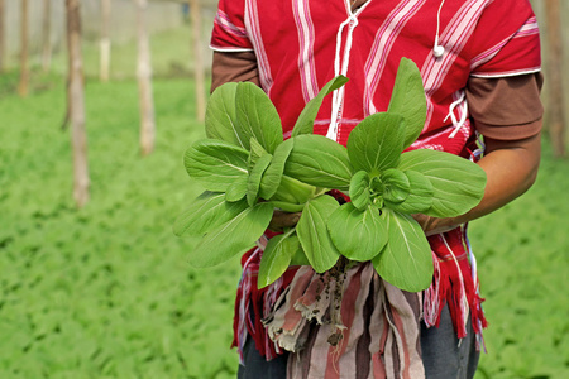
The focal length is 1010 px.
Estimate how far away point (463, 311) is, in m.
1.696
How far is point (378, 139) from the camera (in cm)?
140.9
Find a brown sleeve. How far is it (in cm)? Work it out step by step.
Pixel: (506, 106)
Edge pixels: (468, 101), (543, 109)
Size in pixels = √((543 - 468)² + (109 - 101)²) = 75 px
Actual size ≈ 11.9 cm
Depth = focal length · actual size / size in pixels = 1010 · 11.9 / 75 = 160.3 cm
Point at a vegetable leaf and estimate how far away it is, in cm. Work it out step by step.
Pixel: (409, 100)
Edge pixels: (406, 58), (411, 143)
Size in pixels = √((411 - 406)² + (143 - 58)²) = 85 px
Actual size ≈ 12.1 cm
Depth = focal length · actual size / size in pixels = 1010 · 12.1 / 85 = 143.8 cm
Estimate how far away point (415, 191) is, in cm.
141.4
